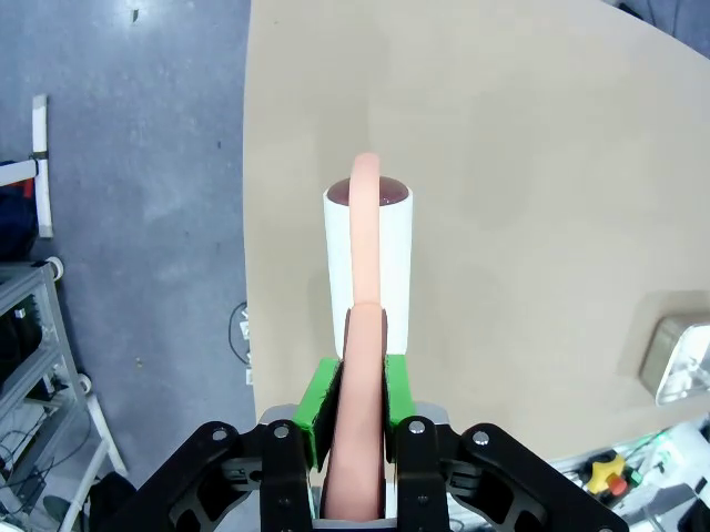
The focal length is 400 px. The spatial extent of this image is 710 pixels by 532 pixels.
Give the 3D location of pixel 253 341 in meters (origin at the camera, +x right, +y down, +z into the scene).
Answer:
(-0.099, 0.069, 0.384)

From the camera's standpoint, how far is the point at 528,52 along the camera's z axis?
31.6cm

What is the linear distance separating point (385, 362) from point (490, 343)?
12.08 inches

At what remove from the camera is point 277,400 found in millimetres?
409

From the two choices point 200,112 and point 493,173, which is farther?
point 200,112

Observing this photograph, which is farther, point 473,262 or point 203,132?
point 203,132

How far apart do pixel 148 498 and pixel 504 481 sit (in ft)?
0.28

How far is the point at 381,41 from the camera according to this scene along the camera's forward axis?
0.30 m

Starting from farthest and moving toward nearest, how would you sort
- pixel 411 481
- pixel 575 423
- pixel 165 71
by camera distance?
pixel 165 71 → pixel 575 423 → pixel 411 481

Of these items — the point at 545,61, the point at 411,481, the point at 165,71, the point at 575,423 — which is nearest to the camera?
the point at 411,481

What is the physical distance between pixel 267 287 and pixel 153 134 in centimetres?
98.5

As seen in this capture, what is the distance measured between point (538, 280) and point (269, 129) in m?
0.31

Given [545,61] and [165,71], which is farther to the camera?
[165,71]

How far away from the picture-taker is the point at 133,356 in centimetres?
130.9

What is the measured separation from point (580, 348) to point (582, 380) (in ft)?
0.18

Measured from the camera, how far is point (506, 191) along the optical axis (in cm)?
36.0

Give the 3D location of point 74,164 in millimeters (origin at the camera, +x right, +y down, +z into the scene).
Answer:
(-915, -351, 1065)

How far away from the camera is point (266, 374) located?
39.7 centimetres

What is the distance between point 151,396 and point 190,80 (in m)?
1.14

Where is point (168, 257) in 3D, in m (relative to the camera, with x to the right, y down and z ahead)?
(-0.601, -0.045, 1.209)

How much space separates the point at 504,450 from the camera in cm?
9.4

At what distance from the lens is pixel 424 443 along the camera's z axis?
0.316ft

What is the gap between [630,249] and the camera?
0.40 meters
